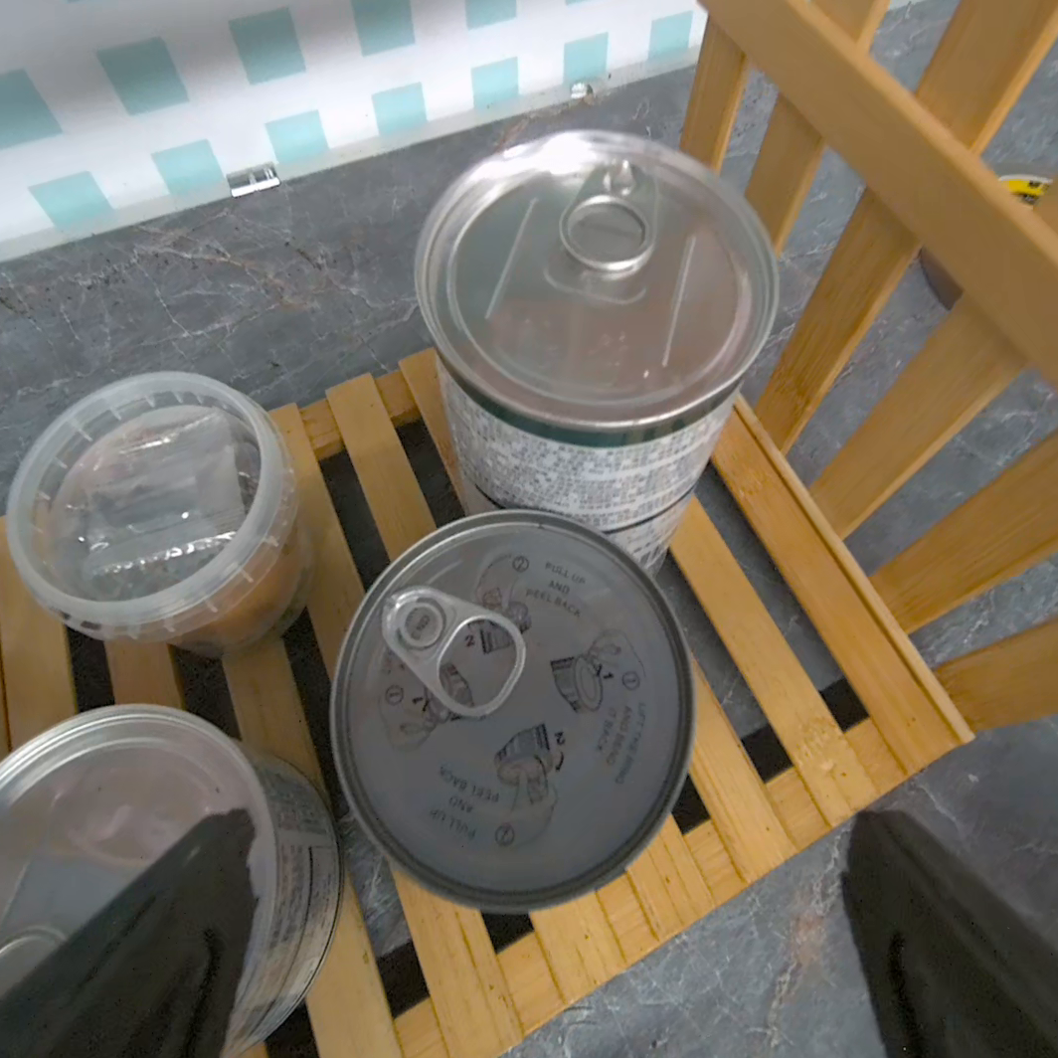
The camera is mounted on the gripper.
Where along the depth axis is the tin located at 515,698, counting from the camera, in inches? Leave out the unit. 5.5
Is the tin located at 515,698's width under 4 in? yes
